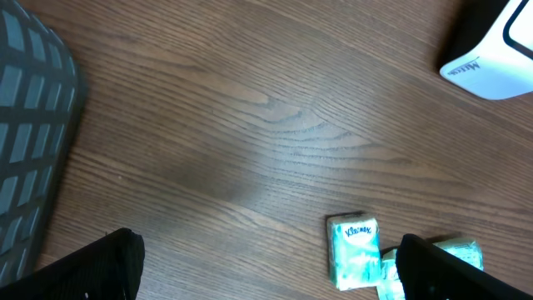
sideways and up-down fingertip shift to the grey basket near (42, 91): 6.1 inches to the left and 1.1 inches up
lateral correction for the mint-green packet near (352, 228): Right
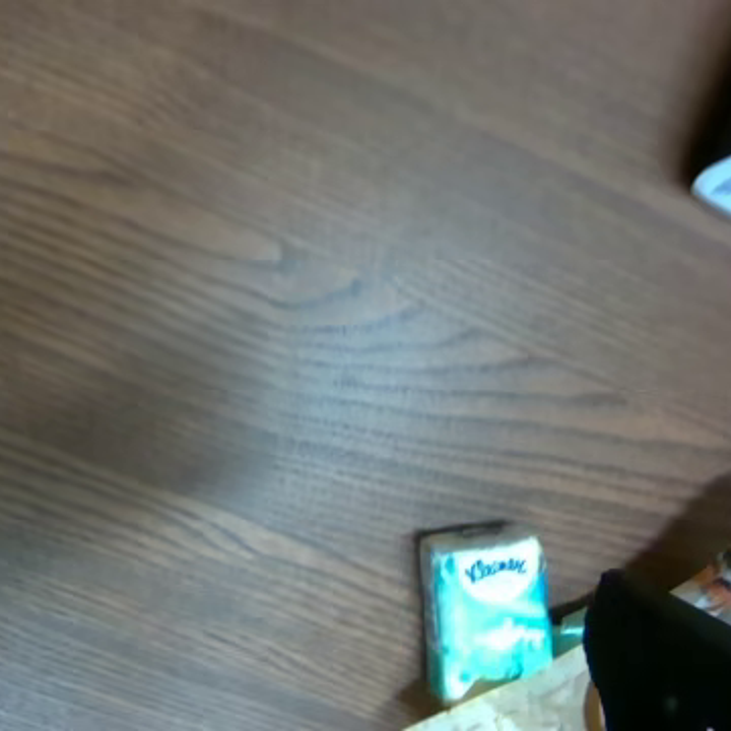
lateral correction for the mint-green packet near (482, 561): Right
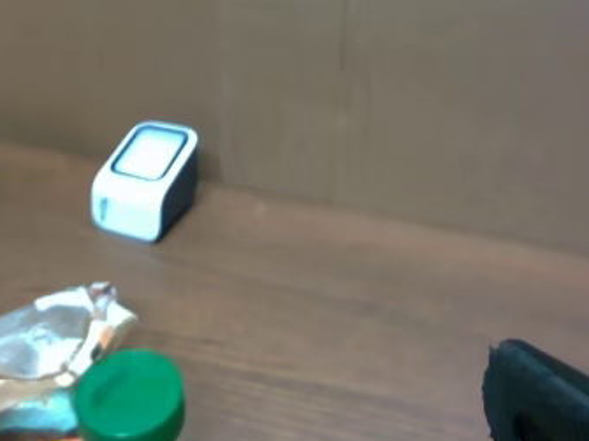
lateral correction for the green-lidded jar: Left
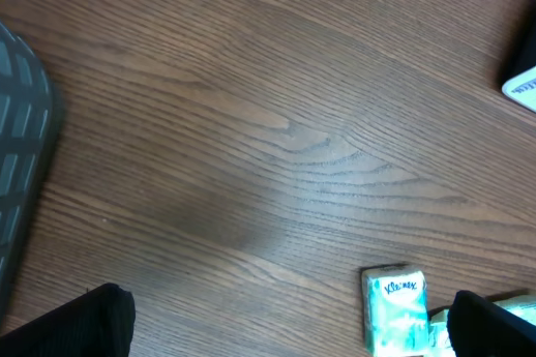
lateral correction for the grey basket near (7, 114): Left
